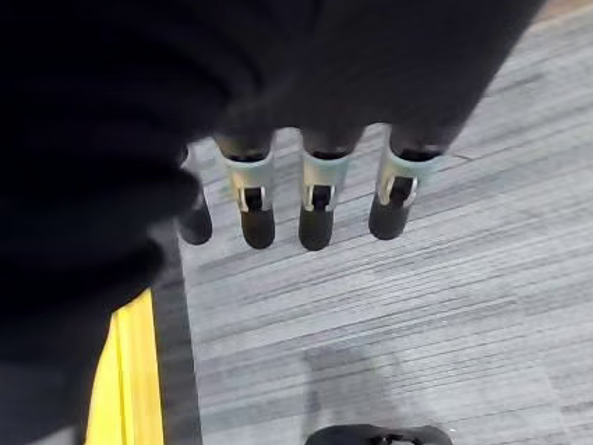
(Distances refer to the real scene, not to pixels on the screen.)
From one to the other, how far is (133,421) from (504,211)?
555 mm

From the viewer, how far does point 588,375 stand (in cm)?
57.0

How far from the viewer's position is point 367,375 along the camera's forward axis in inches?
23.24

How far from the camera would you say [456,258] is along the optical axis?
644 mm

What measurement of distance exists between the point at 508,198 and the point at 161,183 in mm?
668

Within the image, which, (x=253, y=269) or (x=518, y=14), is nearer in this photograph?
(x=518, y=14)

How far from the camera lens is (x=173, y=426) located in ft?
1.911

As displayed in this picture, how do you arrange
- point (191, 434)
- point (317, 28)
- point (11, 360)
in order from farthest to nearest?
point (191, 434) → point (317, 28) → point (11, 360)

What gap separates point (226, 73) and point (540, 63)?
30.61 inches

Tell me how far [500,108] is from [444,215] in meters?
0.185

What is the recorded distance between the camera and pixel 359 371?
59.1 cm

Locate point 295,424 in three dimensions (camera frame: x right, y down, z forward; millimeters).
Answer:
(-1, 273, 567)

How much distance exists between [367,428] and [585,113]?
536 mm

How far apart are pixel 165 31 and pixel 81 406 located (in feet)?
0.203

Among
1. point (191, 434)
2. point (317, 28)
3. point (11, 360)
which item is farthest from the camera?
point (191, 434)

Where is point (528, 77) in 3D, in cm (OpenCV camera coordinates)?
(34.0, -21.0, 72.2)

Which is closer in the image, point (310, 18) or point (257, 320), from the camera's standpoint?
point (310, 18)

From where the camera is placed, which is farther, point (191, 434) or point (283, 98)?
point (191, 434)

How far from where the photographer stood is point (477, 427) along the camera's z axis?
1.866 feet

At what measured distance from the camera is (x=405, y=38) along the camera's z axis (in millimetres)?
84

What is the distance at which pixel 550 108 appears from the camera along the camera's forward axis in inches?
27.45

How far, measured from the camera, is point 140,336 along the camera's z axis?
468 millimetres

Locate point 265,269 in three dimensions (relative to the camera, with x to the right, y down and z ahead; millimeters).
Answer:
(-47, 72, 662)
